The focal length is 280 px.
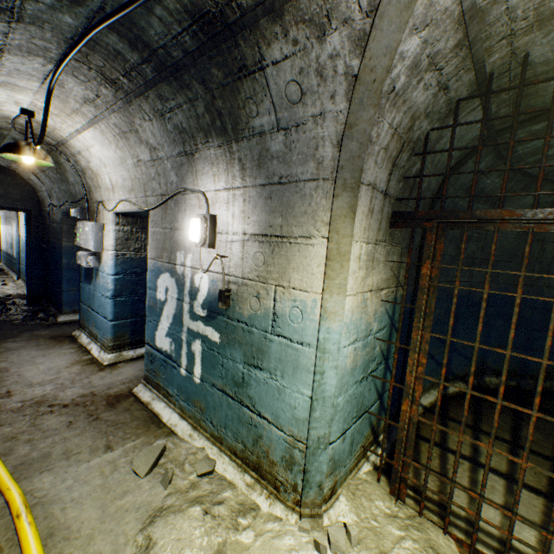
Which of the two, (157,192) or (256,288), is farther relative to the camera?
(157,192)

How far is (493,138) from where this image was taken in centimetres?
243

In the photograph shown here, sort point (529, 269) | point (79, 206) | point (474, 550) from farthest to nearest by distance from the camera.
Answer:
point (79, 206), point (529, 269), point (474, 550)

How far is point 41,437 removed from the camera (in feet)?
8.07

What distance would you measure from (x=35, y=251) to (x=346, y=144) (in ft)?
25.1

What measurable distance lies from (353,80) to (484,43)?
74 centimetres

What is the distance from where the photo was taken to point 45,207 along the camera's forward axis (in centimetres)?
616

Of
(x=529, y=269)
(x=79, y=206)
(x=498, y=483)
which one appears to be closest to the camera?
(x=498, y=483)

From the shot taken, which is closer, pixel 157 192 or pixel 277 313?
pixel 277 313

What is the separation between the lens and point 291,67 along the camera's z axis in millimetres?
1454

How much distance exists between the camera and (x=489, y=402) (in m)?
3.75

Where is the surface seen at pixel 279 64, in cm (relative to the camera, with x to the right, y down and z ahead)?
(1, -113, 148)

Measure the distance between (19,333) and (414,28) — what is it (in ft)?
21.2

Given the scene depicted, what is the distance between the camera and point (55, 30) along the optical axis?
172 cm

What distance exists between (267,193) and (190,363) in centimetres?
172

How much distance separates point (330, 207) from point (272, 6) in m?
0.96

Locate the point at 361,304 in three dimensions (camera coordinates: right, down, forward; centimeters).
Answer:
(56, 18, 185)

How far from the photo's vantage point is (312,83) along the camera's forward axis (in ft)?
4.74

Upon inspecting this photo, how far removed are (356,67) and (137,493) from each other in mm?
2987

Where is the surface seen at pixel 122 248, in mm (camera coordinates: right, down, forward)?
(-2166, -406, 3883)

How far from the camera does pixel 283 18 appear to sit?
1.30 metres

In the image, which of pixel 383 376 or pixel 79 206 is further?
pixel 79 206

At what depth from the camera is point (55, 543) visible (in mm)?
1648
